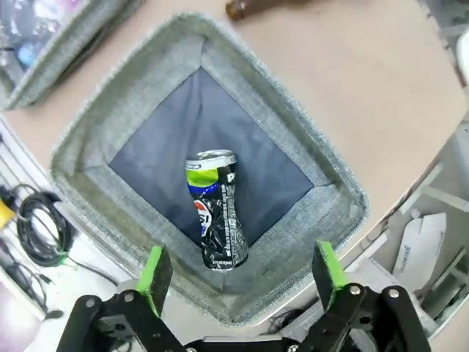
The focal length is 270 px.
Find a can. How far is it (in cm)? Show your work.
Pixel: (215, 210)
Edge pixels: (208, 150), (225, 271)
Size in pixels = sqrt((225 - 208)^2 + (271 - 150)^2) = 122 px
Real size: about 13.4 cm
Depth = focal length * real size / size in pixels = 270 * 13.4 / 122 = 29.7 cm
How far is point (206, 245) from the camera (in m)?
0.283
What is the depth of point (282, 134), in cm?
30.5
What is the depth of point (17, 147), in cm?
40.3
